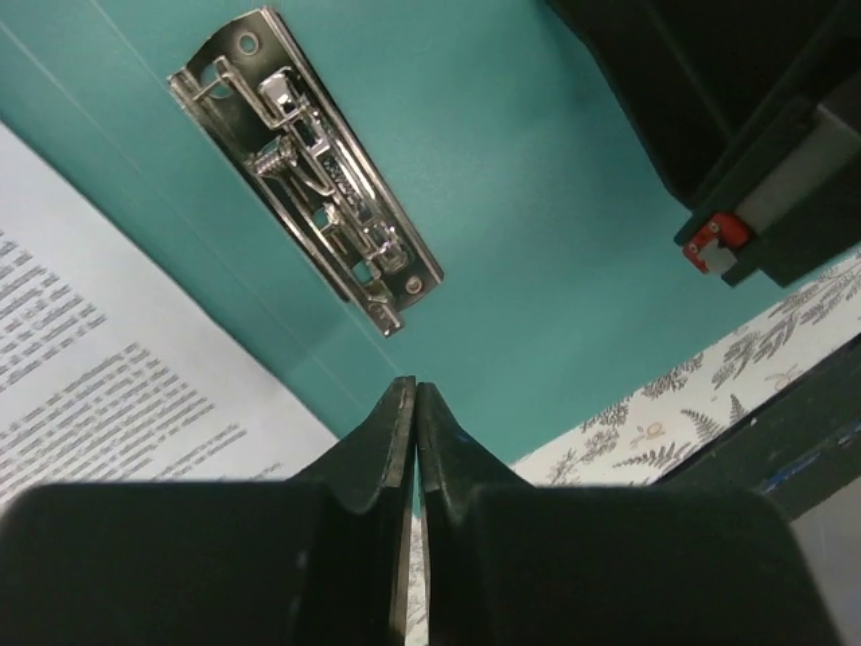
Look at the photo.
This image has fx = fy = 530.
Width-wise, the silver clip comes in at 3.3 cm.
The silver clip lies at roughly 14.1 cm from the camera.
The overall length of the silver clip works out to 9.8 cm.
